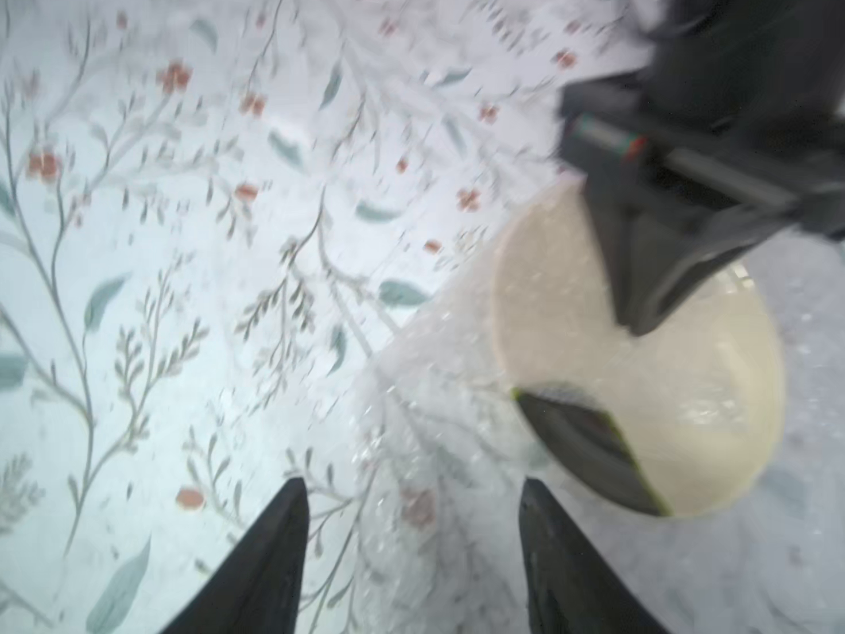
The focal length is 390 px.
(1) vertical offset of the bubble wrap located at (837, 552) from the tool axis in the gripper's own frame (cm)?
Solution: down: 10.2 cm
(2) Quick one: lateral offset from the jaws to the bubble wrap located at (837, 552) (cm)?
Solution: right: 20.2 cm
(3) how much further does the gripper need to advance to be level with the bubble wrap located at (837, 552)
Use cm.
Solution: 5.0 cm
